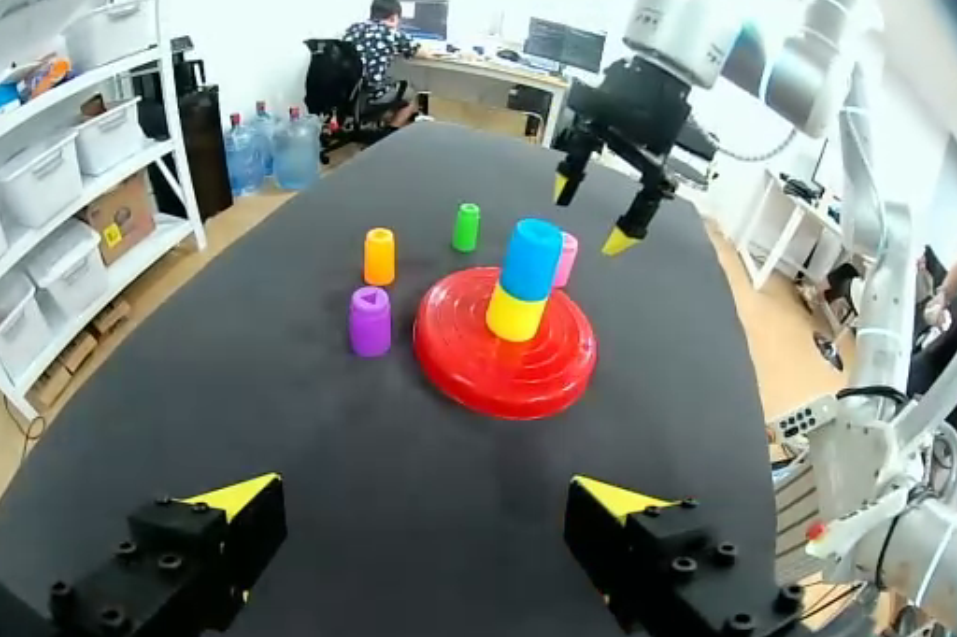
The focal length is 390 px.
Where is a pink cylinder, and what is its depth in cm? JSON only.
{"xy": [574, 245], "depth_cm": 40.7}
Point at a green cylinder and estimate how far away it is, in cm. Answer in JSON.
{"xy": [466, 232], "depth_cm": 44.7}
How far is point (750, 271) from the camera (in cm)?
179.2
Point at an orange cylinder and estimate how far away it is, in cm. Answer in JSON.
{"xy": [378, 241], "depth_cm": 37.4}
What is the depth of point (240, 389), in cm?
30.2
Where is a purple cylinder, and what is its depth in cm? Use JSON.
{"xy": [371, 325], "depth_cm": 32.0}
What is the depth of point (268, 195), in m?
1.88
